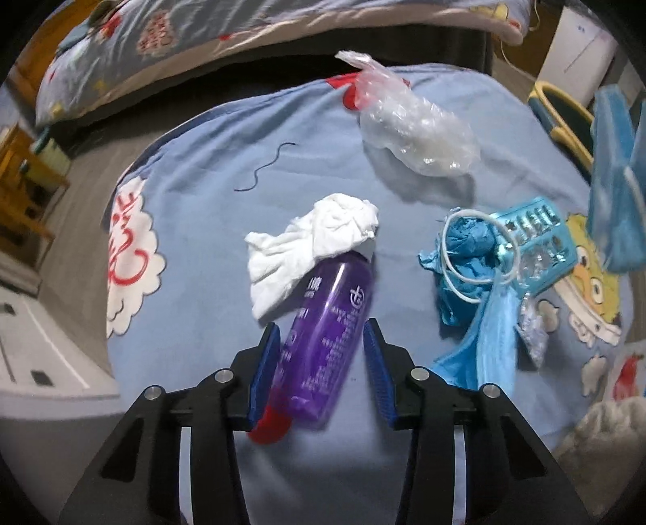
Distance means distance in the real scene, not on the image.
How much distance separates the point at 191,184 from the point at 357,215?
14.1cm

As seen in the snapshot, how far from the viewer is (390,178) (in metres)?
0.17

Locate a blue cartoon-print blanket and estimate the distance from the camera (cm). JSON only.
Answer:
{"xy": [210, 202], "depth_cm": 17.1}

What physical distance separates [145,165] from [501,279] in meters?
0.31

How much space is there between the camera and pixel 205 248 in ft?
0.52

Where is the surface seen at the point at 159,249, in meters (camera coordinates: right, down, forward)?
(-0.124, -0.013, 0.159)

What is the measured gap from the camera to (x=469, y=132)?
145 millimetres

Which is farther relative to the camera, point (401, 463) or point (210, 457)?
point (401, 463)

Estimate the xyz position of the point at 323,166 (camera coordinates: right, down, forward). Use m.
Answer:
(0.000, -0.075, 0.177)

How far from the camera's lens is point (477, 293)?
10.9 cm

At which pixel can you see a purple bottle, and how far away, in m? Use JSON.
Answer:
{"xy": [329, 335], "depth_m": 0.109}

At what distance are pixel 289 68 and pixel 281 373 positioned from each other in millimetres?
845

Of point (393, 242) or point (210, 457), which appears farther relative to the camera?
point (393, 242)

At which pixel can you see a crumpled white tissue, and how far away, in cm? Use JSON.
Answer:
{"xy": [311, 250], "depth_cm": 13.2}

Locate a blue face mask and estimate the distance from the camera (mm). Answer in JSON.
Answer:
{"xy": [477, 335], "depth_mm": 98}

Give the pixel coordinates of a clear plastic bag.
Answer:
(416, 129)

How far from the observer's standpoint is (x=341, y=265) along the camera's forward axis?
12.3cm

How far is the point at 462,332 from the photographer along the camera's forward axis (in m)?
0.13

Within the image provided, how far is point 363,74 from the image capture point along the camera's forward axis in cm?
15.5

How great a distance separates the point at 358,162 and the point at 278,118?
0.277 ft

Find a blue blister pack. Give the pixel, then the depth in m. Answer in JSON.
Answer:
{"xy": [533, 238], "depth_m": 0.138}

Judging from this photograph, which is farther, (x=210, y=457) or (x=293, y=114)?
(x=293, y=114)

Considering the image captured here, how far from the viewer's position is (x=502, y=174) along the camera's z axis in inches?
6.56
